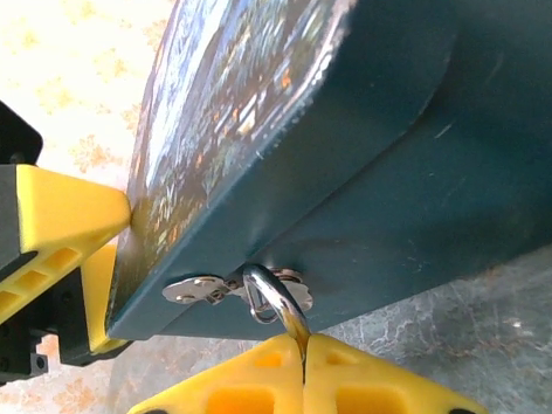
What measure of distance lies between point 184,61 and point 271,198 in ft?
0.26

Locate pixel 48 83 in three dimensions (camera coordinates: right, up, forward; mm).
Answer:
(-331, 181, 679)

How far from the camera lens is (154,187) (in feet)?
0.45

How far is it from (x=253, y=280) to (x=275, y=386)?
0.03 m

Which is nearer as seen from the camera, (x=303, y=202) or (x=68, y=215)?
(x=303, y=202)

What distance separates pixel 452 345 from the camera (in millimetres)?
118

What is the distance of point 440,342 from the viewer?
0.12m

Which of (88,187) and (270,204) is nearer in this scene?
(270,204)

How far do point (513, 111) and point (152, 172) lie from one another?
0.11 m

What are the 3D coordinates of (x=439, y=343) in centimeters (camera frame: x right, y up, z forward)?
(4.4, -3.7, 12.3)

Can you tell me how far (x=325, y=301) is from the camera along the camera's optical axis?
0.445ft

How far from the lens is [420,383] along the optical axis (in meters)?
0.07

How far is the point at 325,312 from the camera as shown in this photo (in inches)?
5.87

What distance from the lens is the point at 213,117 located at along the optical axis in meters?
0.09

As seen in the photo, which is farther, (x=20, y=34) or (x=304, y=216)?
(x=20, y=34)

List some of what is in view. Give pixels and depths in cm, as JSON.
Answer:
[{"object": "starry-night tin", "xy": [489, 121], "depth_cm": 5.9}, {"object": "metal hasp", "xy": [208, 287], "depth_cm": 11.1}]

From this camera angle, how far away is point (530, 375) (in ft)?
0.32

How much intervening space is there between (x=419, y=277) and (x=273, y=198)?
0.06 m
